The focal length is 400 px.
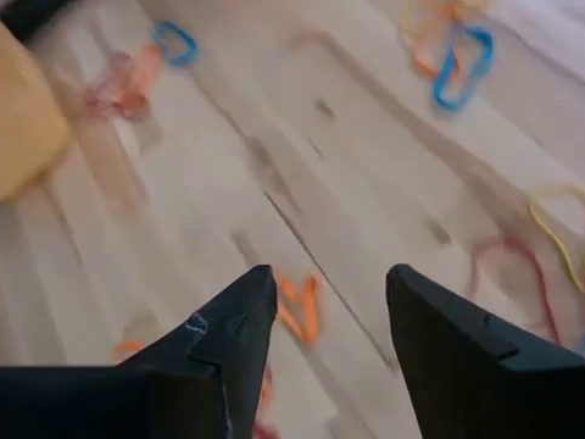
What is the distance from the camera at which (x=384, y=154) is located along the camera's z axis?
0.304m

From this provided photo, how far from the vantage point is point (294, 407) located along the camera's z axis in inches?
10.50

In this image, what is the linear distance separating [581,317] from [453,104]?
167 mm

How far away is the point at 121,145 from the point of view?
397 millimetres

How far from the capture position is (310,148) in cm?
32.7

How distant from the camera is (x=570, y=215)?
0.249 metres

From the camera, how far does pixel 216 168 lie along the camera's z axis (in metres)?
0.350

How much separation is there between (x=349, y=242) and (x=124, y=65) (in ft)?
1.066

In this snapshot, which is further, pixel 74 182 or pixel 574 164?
pixel 74 182

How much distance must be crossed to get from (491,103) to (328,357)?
0.219 meters

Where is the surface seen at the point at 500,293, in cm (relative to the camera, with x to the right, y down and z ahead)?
(13.2, 4.7, 24.8)

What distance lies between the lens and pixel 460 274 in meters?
0.259

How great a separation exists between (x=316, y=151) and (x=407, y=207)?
8.8 centimetres

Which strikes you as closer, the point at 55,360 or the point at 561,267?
the point at 561,267

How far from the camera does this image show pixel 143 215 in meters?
0.360

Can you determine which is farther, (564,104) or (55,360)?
(55,360)

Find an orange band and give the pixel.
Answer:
(300, 304)

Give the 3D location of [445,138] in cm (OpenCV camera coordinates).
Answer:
(11.4, -6.0, 29.2)
